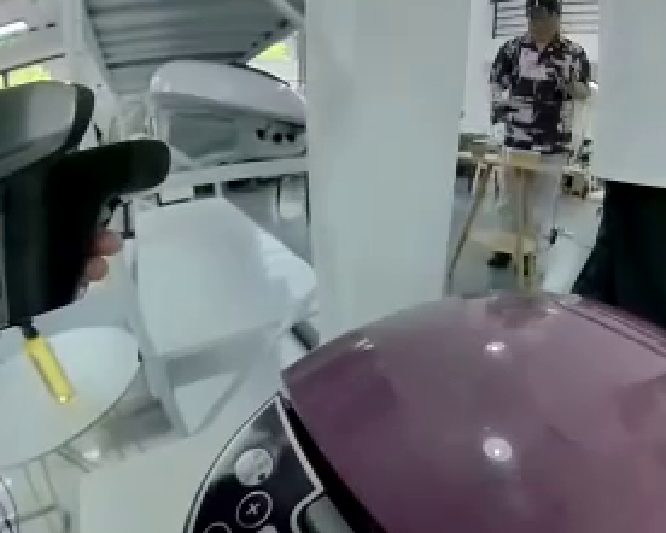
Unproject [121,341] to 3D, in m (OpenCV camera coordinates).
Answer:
(-0.544, 0.164, 0.875)

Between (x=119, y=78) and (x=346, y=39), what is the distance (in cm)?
137.0

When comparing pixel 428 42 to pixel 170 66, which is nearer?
pixel 428 42

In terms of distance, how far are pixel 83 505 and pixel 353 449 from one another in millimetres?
426

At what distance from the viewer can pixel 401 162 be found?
71.6 centimetres

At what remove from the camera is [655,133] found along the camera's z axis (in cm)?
48.0

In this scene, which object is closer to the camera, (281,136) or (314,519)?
(314,519)

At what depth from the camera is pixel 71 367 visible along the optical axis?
0.772 metres

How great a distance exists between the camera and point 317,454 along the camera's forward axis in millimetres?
138

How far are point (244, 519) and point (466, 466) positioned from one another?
9.2 cm

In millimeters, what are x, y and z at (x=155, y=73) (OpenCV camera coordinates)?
(-392, -441, 791)

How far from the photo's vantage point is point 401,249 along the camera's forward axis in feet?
2.565

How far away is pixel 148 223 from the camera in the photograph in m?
2.123

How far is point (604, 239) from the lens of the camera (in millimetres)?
670

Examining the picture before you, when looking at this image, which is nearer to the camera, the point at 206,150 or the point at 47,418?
the point at 47,418

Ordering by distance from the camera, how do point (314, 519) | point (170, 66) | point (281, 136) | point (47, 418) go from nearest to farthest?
1. point (314, 519)
2. point (47, 418)
3. point (170, 66)
4. point (281, 136)

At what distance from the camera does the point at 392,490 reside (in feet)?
0.388

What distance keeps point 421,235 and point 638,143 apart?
17.82 inches

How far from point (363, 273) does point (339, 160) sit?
227mm

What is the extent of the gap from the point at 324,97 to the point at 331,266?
34.5cm

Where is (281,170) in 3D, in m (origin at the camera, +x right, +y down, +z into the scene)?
(-0.125, -0.233, 0.909)

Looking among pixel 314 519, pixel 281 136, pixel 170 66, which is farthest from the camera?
pixel 281 136

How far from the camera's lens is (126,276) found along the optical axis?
0.796m
